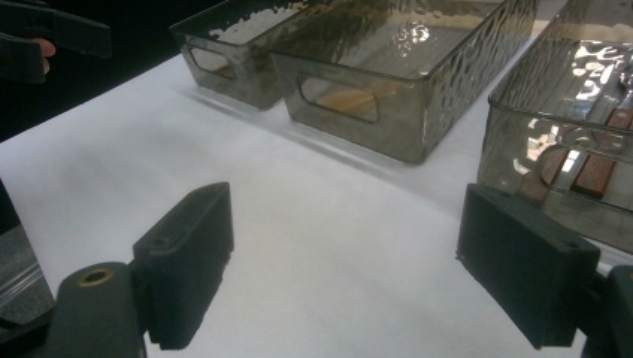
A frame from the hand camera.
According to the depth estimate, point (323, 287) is 20.1 centimetres from the camera.
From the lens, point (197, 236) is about 7.3 centimetres away.
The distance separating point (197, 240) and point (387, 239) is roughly 16.4 centimetres.
